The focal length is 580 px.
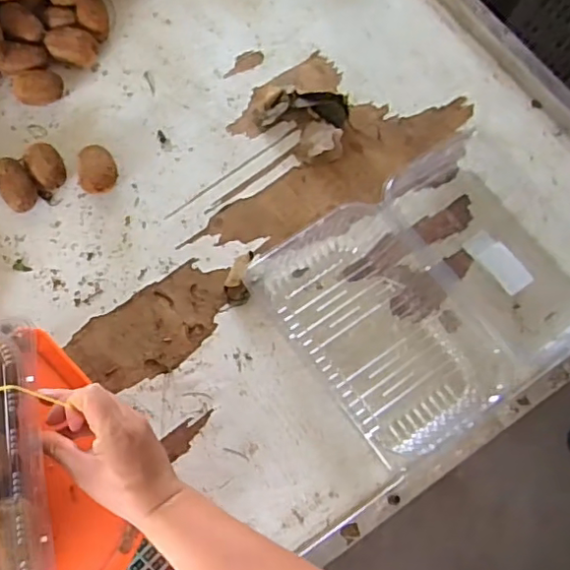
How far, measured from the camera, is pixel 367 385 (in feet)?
2.280

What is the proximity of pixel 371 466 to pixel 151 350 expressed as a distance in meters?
0.274

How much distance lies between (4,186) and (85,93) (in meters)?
0.181

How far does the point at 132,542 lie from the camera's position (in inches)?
18.31

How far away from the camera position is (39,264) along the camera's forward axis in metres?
0.648

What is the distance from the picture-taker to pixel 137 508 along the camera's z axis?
411mm

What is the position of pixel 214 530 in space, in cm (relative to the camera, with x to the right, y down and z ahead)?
(-5.3, 18.3, 41.6)

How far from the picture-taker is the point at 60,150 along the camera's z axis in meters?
0.714

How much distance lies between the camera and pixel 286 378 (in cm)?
67.4

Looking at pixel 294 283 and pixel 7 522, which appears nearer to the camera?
pixel 7 522

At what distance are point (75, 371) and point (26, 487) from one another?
0.406 ft

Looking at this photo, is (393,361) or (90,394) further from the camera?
(393,361)

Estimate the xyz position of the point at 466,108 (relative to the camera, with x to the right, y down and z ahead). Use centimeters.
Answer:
(21.8, -22.1, 86.9)

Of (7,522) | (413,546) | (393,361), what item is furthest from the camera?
(413,546)

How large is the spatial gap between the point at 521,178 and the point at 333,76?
268 millimetres

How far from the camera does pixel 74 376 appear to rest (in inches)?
19.49

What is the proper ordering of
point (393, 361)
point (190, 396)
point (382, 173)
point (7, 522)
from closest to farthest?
point (7, 522) → point (190, 396) → point (393, 361) → point (382, 173)

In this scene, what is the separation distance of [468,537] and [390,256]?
3.413 ft

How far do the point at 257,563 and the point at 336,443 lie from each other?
276 mm

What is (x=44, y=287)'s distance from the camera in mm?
641

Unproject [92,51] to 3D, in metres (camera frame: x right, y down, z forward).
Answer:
(-0.252, -0.297, 0.746)

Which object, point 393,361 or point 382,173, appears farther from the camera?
point 382,173

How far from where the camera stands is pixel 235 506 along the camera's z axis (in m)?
0.615
